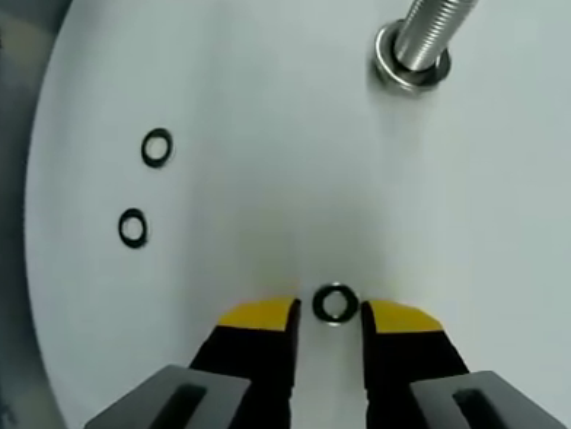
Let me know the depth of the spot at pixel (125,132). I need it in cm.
13.8 cm
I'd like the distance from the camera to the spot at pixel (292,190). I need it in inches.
5.1 in
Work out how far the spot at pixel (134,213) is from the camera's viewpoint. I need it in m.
0.136 m
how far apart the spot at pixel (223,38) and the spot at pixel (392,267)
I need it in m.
0.134 m
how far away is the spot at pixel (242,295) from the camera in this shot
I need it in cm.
13.1 cm
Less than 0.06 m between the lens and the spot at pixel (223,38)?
No
